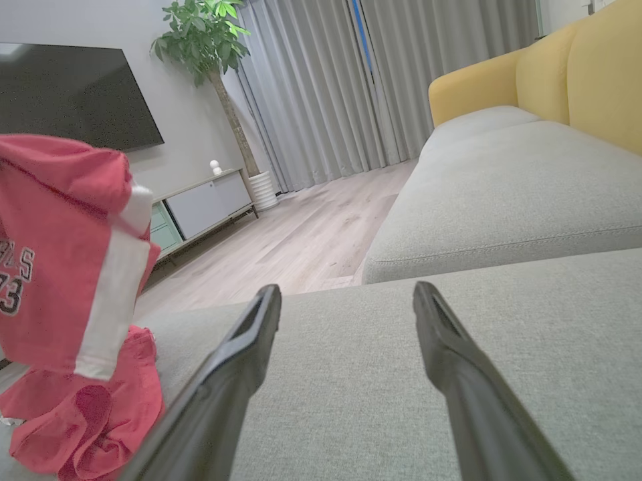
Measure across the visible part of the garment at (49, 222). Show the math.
Actual size ≈ 20.5 cm
Endpoints: (25, 363), (64, 139)
Size in the image = √((64 − 25)² + (363 − 139)²) = 227 px
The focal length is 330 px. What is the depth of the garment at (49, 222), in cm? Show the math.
Depth = focal length × actual size ÷ size in the image = 330 × 20.5 ÷ 227 = 29.8 cm
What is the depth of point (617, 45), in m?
0.763
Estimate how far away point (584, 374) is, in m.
0.206
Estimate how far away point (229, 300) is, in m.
1.534
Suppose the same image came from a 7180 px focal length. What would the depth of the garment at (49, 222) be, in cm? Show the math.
Depth = focal length × actual size ÷ size in the image = 7180 × 20.5 ÷ 227 = 648.4 cm
